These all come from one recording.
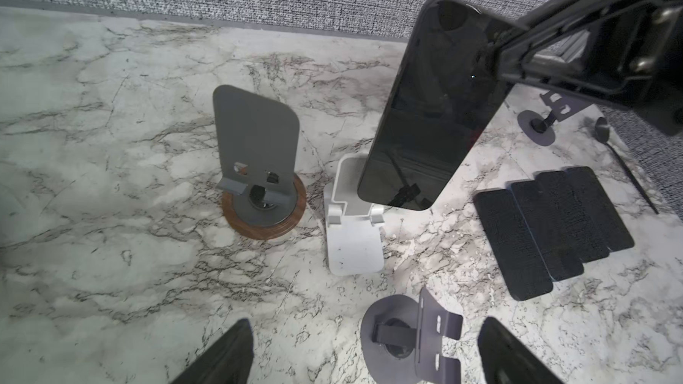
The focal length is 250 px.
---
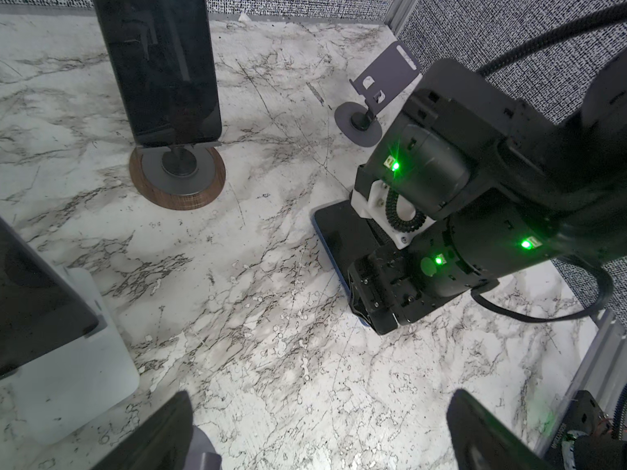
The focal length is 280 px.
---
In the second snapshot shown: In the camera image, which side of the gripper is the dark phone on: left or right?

Left

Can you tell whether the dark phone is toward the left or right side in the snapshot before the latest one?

Right

